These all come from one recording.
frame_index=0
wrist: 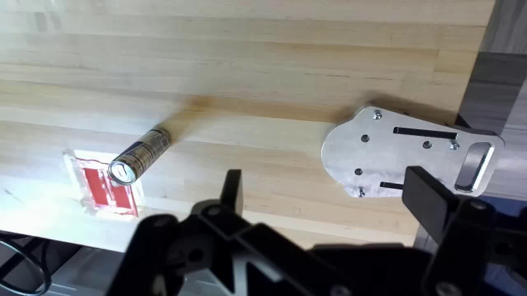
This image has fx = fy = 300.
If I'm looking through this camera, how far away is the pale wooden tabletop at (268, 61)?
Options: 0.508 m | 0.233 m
0.508 m
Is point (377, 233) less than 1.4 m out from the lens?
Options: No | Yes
Yes
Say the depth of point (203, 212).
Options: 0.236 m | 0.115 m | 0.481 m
0.115 m
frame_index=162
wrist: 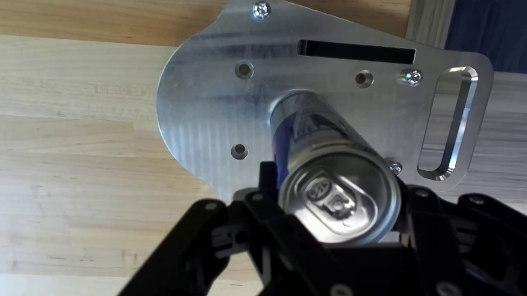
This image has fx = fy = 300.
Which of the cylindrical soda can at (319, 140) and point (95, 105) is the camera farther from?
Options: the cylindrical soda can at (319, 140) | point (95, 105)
point (95, 105)
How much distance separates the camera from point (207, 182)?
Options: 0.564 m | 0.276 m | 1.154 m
0.276 m
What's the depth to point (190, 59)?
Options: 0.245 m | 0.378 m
0.245 m
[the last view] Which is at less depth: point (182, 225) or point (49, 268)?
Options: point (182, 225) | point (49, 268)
point (182, 225)
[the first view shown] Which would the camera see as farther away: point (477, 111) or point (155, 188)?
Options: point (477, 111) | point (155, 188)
point (477, 111)
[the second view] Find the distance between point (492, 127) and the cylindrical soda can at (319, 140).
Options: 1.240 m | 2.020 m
1.240 m
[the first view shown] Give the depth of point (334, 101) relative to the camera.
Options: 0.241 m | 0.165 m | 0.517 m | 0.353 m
0.517 m
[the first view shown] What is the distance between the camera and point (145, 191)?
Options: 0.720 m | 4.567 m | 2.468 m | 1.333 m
0.720 m
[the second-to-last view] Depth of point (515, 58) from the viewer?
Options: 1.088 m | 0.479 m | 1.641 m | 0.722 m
1.088 m
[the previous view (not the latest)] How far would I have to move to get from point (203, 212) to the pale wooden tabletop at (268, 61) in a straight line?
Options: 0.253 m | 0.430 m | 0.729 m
0.430 m
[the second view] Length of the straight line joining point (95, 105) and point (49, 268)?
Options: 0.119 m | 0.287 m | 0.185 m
0.185 m
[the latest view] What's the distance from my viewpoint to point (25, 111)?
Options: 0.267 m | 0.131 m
0.267 m
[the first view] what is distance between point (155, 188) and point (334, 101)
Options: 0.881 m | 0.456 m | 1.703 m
0.456 m
